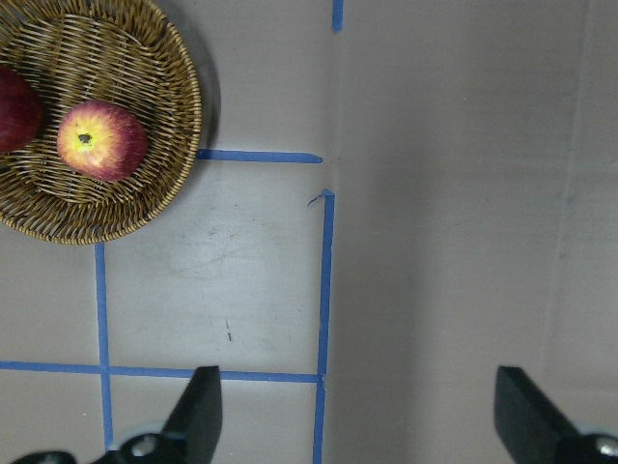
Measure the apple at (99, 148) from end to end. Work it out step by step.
True span ≈ 6.5 cm
Edge pixels: (90, 176), (114, 104)
Apparent span = sqrt((114 - 90)^2 + (176 - 104)^2) = 76 px
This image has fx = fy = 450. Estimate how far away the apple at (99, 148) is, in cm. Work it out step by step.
Distance from the camera = focal length * true span / apparent span = 450 * 6.5 / 76 = 38.5 cm
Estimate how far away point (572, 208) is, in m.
0.453
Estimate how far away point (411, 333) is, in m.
0.476
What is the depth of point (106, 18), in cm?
41.7
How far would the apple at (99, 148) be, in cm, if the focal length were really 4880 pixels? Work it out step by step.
Distance from the camera = focal length * true span / apparent span = 4880 * 6.5 / 76 = 417.4 cm
